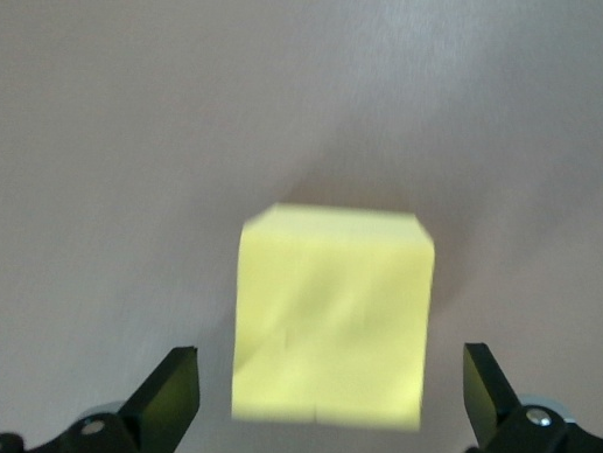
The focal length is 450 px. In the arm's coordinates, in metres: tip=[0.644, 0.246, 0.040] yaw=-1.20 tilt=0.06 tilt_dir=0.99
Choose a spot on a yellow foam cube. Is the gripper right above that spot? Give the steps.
Yellow foam cube: pixel (332, 314)
Spot straight below the gripper: (331, 353)
Error right in the picture ≈ 0.003 m
Error up in the picture ≈ 0.021 m
Picture right, in the arm's axes = (cos(yaw), sin(yaw)) = (cos(-1.20), sin(-1.20)) = (0.362, -0.932)
Picture up, in the arm's axes = (-sin(yaw), cos(yaw)) = (0.932, 0.362)
Move = error right × picture right + error up × picture up = 0.003 × (0.362, -0.932) + 0.021 × (0.932, 0.362) = (0.021, 0.005) m
Goal = tip + move = (0.644, 0.246) + (0.021, 0.005) = (0.665, 0.251) m
Distance to move = √(0.021² + 0.005²) = 0.022 m
Lined up (within 0.02 m)? 0.022 ≥ 0.02, so no
